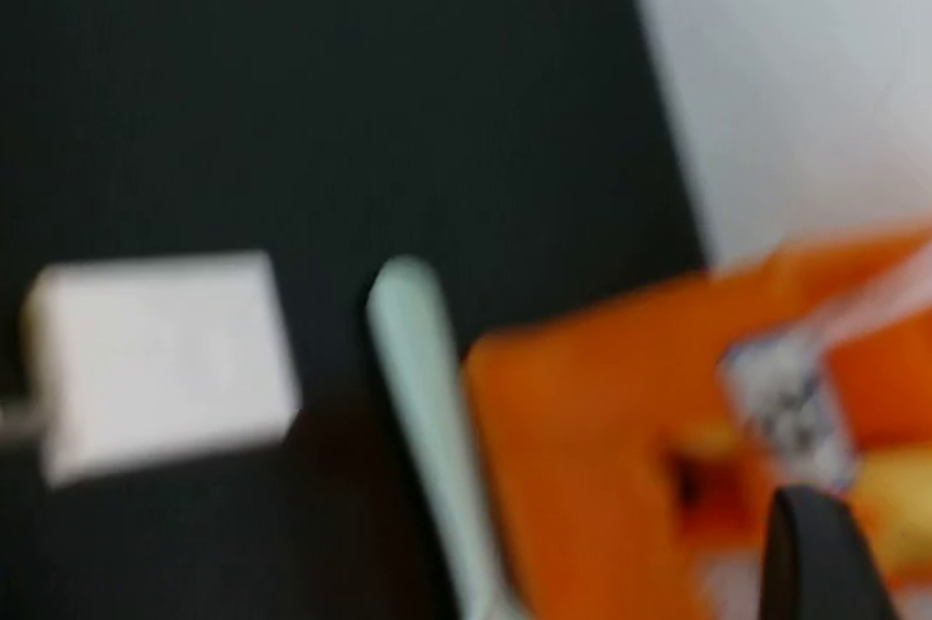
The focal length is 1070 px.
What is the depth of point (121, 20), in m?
0.285
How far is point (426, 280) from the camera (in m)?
0.332
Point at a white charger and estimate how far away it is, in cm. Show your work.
Pixel: (162, 364)
Edge pixels: (136, 262), (175, 457)
Size in pixels = √((175 - 136)² + (457 - 262)²) = 199 px
True size ≈ 5.1 cm
Distance = focal length × true size / size in pixels = 1070 × 5.1 / 199 = 27.4 cm
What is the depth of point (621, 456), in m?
0.302
